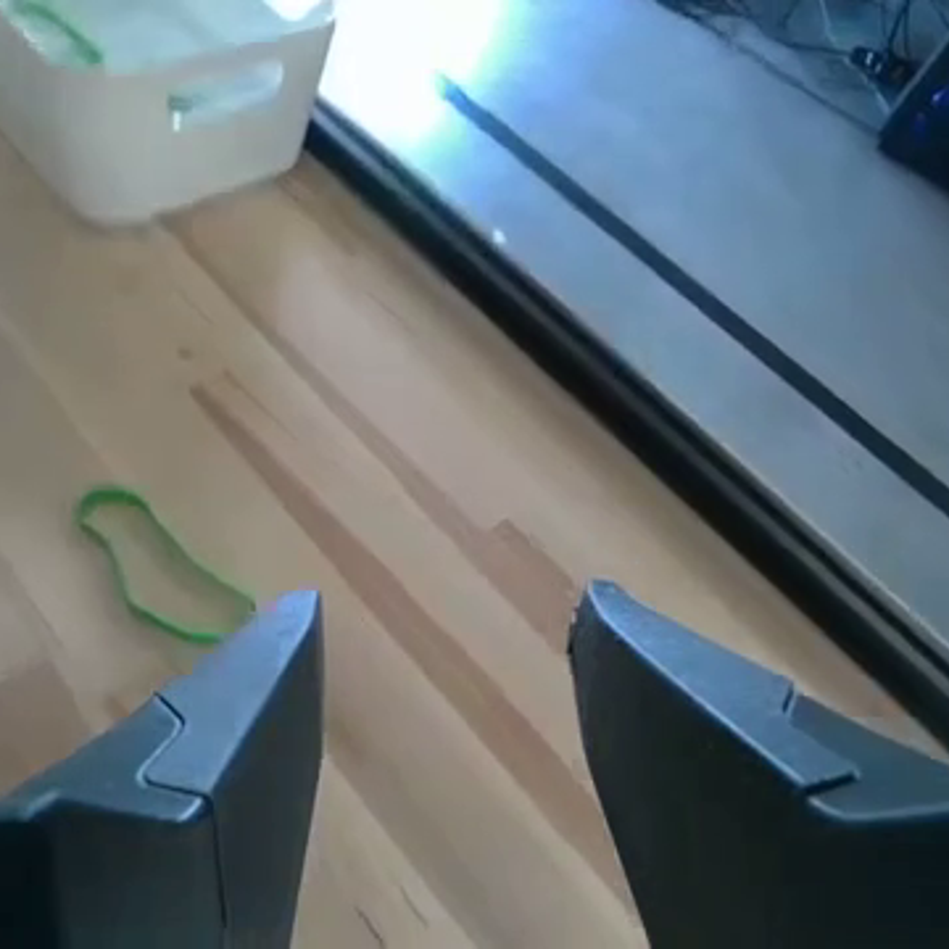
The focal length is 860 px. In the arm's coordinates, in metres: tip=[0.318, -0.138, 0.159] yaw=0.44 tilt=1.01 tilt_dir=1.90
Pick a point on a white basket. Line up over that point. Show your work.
White basket: at (154, 130)
Going straight down, the gripper lands at: (306, 887)
Offset right in the image ≈ -0.084 m
Offset up in the image ≈ 0.266 m
Image right, in the arm's axes = (cos(yaw), sin(yaw)) = (cos(0.44), sin(0.44)) = (0.905, 0.426)
Image up, in the arm's axes = (-sin(yaw), cos(yaw)) = (-0.426, 0.905)
Move = offset right * image right + offset up * image up = -0.084 * (0.905, 0.426) + 0.266 * (-0.426, 0.905) = (-0.189, 0.205) m
New position = tip + move = (0.318, -0.138) + (-0.189, 0.205) = (0.129, 0.067) m
Distance to move = sqrt((-0.189)^2 + 0.205^2) = 0.279 m
Lined up before the move (within 0.02 m)? 0.279 >= 0.02, so no
